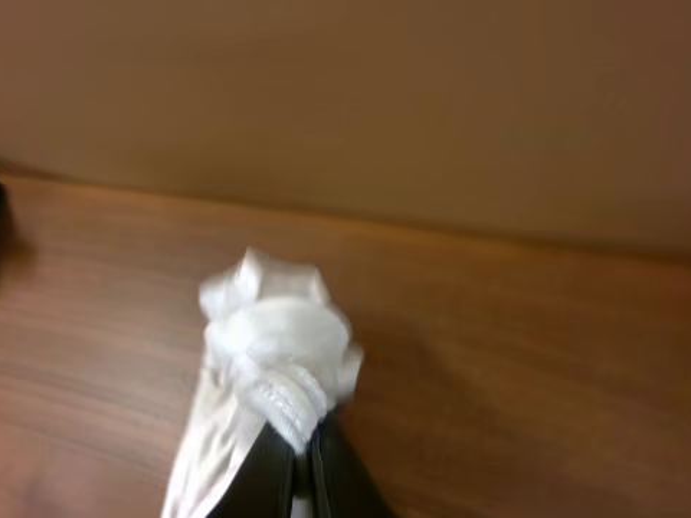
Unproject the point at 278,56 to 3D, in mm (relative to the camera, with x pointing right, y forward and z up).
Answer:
(-42, 288, 126)

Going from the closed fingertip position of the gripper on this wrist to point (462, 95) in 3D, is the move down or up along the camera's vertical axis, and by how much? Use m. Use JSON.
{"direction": "up", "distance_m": 0.131}

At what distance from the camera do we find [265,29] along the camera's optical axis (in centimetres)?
27.0

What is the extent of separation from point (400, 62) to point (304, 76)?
66 mm

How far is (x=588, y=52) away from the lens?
23.5 centimetres

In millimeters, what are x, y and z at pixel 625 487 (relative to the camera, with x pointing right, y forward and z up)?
(191, 333, -157)

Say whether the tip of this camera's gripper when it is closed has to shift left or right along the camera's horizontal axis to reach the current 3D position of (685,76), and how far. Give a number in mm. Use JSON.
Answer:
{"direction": "right", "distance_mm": 170}

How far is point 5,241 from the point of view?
0.546 metres

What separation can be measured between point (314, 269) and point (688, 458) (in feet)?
1.033

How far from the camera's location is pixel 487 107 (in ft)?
0.934

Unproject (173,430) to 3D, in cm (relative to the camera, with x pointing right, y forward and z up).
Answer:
(-15.3, 40.3, -15.3)

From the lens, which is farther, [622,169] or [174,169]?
[174,169]

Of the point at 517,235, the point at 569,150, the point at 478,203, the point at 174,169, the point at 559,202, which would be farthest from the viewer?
the point at 174,169

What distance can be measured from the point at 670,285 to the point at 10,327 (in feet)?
2.086

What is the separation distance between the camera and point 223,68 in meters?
0.310

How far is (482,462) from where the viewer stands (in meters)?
0.354

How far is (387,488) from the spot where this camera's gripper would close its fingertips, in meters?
0.299

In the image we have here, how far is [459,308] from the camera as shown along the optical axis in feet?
1.343

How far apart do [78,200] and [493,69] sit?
1.663 feet

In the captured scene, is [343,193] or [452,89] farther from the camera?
[343,193]

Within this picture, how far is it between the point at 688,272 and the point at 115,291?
52.6 centimetres

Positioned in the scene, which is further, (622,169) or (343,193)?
(343,193)

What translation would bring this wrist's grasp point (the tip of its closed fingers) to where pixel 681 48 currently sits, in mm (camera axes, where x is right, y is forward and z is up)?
(159, 127, 130)

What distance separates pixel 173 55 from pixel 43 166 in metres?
0.347

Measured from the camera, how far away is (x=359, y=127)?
1.096 feet

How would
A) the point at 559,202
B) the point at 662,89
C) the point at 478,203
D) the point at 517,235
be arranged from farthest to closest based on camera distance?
the point at 517,235
the point at 478,203
the point at 559,202
the point at 662,89

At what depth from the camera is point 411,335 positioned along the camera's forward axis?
406 mm
